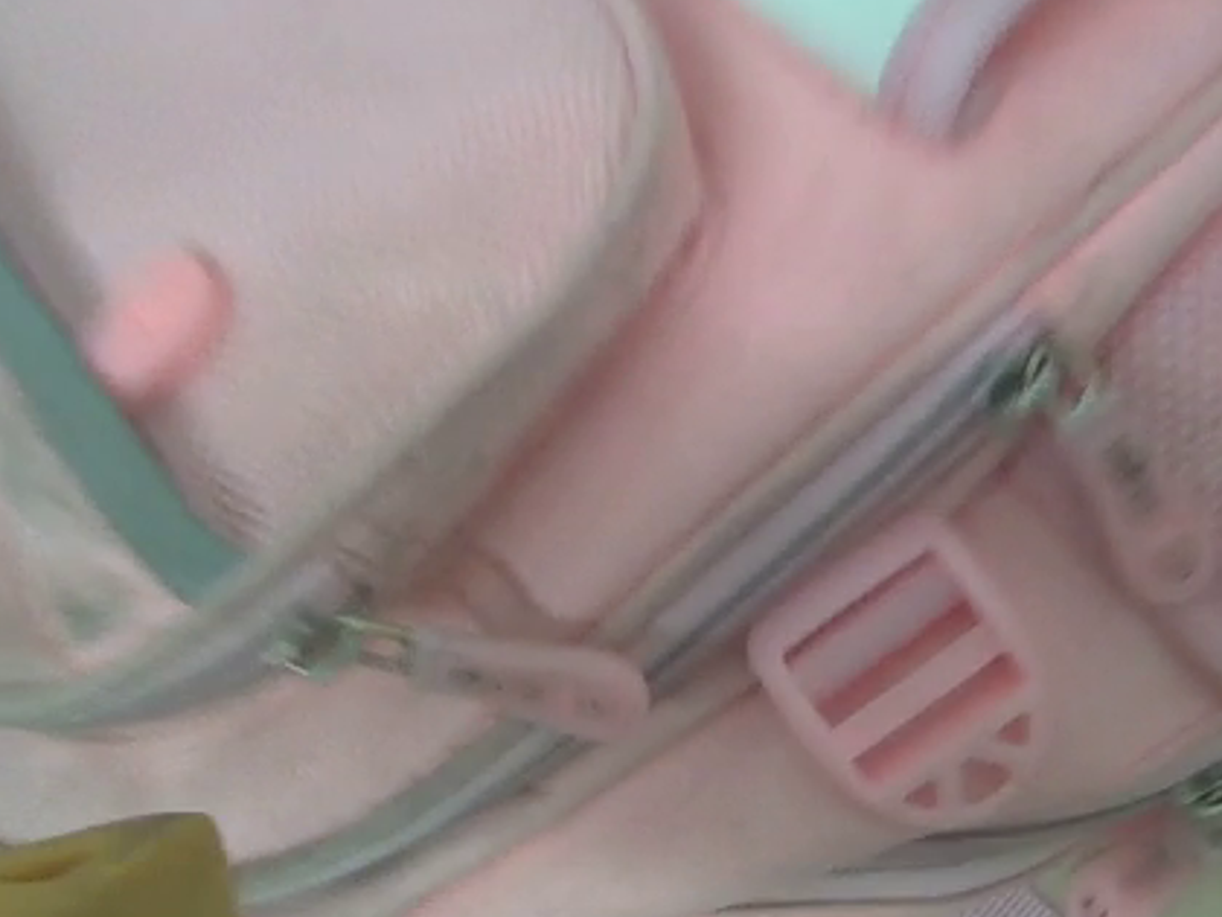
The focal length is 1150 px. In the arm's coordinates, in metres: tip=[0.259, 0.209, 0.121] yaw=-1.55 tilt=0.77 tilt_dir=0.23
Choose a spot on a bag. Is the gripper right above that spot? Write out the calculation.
Bag: at (705, 464)
Going straight down, the gripper lands at: (882, 842)
Error right in the image ≈ -0.018 m
Error up in the image ≈ 0.045 m
Image right, in the arm's axes = (cos(yaw), sin(yaw)) = (cos(-1.55), sin(-1.55)) = (0.021, -1.000)
Image up, in the arm's axes = (-sin(yaw), cos(yaw)) = (1.000, 0.021)
Move = error right × image right + error up × image up = -0.018 × (0.021, -1.000) + 0.045 × (1.000, 0.021) = (0.045, 0.019) m
New position = tip + move = (0.259, 0.209) + (0.045, 0.019) = (0.304, 0.228) m
Distance to move = √(0.045² + 0.019²) = 0.049 m
Lined up (within 0.02 m)? 0.049 ≥ 0.02, so no
